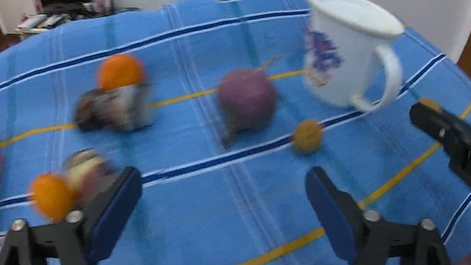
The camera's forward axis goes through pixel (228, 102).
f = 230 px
Query: Estimate the camera-relative 3D coordinates of the purple round root. Units: inches. Axes: x forward, y left, z up.
Result: [6.4, -0.7, 0.3]
Query: Where is the mug located with respect to the camera? Answer as x, y, z in inches, with axes x forward, y left, z up.
Result: [6.5, -4.1, 1.9]
